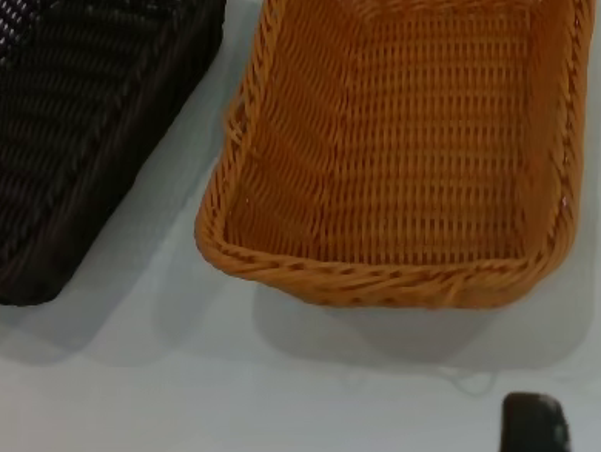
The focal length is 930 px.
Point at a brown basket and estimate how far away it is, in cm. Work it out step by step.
Location: (398, 167)
Edges: (245, 73), (584, 100)
Size in pixels = √((584 − 245)² + (100 − 73)²) = 340 px
Real size ≈ 19.1 cm
Distance from the camera = focal length × real size ÷ size in pixels = 930 × 19.1 ÷ 340 = 52.2 cm
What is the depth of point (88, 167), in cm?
53.8
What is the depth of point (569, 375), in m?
0.49
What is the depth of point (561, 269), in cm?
52.6
